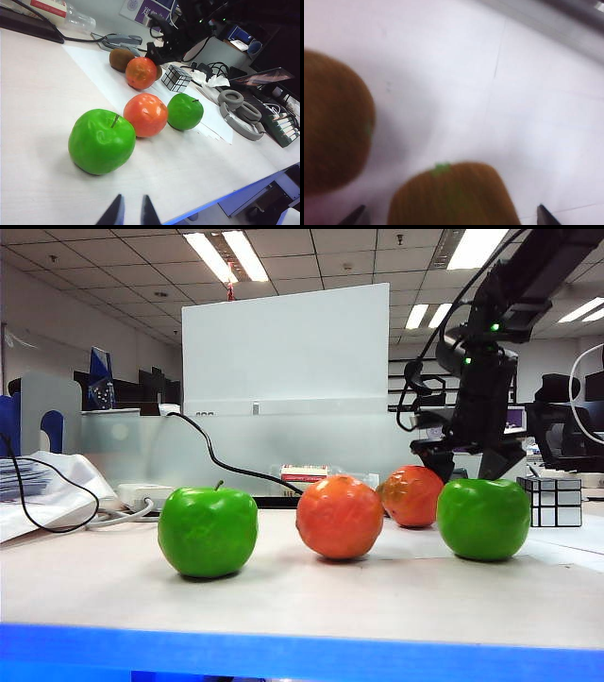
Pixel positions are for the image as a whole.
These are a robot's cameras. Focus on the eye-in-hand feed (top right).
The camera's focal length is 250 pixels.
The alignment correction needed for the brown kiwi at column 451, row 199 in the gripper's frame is 0 millimetres to the left and 5 millimetres up.
